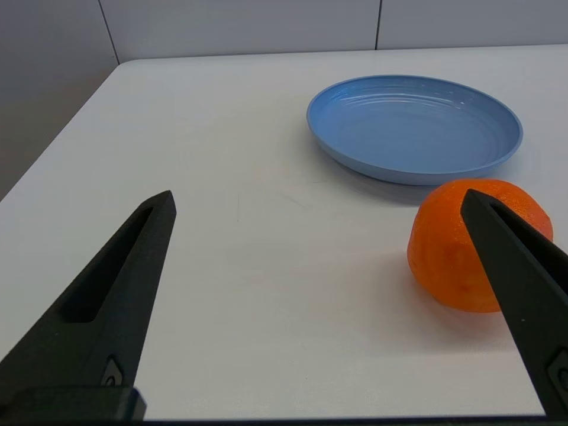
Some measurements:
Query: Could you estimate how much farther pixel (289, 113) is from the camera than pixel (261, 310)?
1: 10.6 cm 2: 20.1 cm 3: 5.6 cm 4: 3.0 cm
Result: 2
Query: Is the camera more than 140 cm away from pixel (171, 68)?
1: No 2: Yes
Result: 1
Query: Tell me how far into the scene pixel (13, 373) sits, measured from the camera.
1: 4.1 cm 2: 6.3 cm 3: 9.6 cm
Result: 2
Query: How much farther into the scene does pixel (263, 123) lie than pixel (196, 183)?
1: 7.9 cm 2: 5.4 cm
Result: 1
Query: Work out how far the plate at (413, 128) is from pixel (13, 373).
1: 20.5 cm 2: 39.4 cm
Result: 2
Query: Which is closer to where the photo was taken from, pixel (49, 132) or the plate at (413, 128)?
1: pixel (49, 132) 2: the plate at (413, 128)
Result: 2
